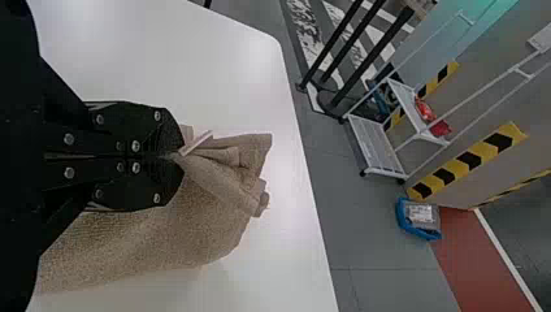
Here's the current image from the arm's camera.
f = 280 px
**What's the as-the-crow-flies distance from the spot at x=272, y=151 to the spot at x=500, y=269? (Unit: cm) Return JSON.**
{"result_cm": 251.7}

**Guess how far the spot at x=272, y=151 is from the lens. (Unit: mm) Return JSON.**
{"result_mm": 505}

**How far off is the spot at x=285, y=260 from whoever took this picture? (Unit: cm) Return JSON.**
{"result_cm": 38.7}

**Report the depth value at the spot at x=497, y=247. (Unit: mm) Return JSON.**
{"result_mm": 2299}

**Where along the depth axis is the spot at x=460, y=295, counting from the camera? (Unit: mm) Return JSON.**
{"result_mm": 1741}

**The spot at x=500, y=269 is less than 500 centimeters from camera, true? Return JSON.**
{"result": true}

